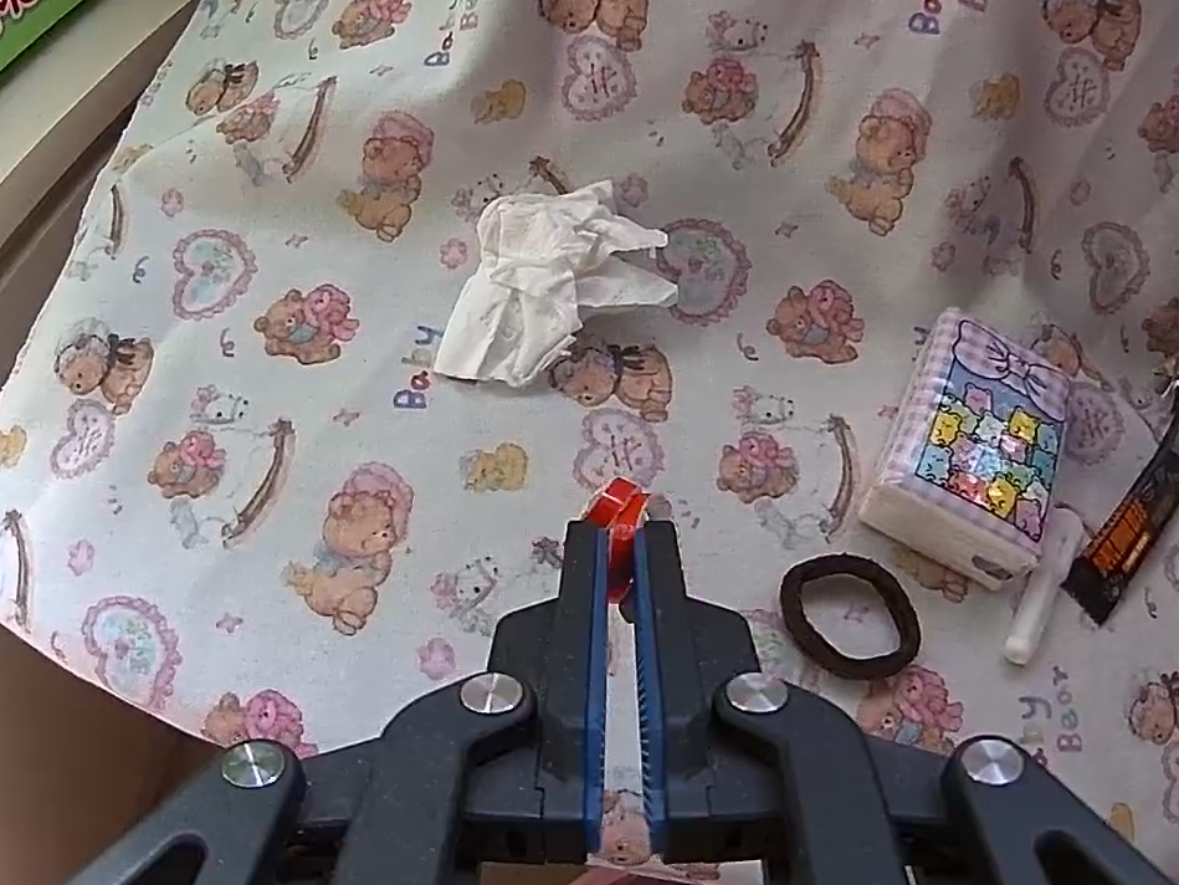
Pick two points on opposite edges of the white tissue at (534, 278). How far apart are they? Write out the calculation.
Physical size ~ 6.7 cm
Edges: (445, 330), (633, 222)
Apparent size = sqrt((633 - 445)**2 + (330 - 222)**2) = 217 px
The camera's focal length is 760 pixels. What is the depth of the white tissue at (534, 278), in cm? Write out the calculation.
Depth = focal length * physical size / apparent size = 760 * 6.7 / 217 = 23.5 cm
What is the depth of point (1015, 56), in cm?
20.8
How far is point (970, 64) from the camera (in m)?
0.211
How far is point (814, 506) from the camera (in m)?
0.213
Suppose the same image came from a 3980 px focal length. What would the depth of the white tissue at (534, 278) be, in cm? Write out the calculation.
Depth = focal length * physical size / apparent size = 3980 * 6.7 / 217 = 122.9 cm
